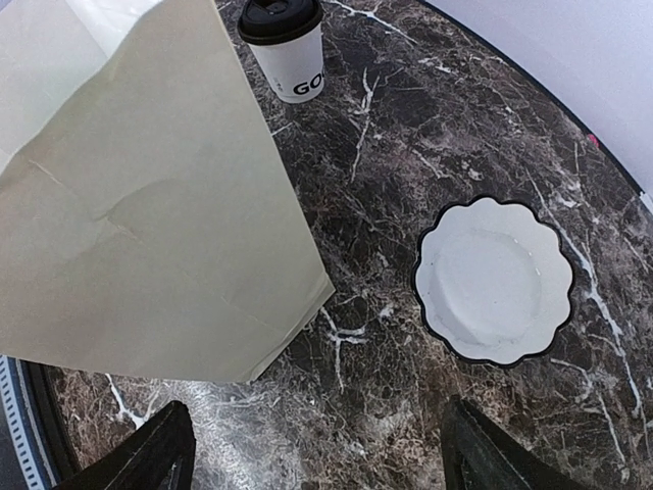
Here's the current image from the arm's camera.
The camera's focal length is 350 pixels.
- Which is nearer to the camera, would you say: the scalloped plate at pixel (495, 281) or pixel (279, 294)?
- Pixel (279, 294)
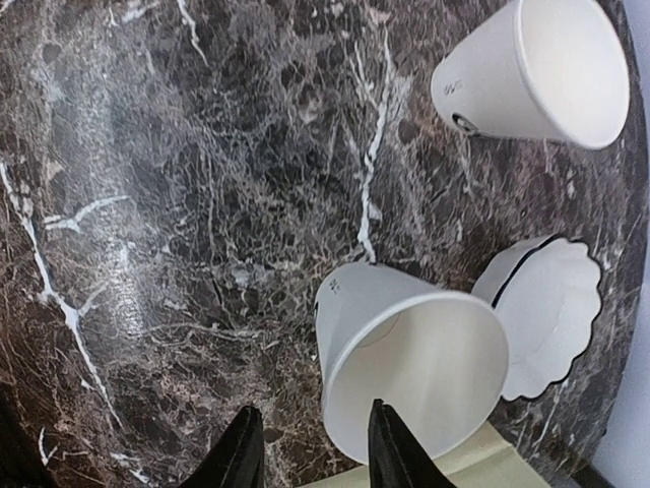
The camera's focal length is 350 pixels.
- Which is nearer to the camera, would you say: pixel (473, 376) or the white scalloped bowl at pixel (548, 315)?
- Pixel (473, 376)
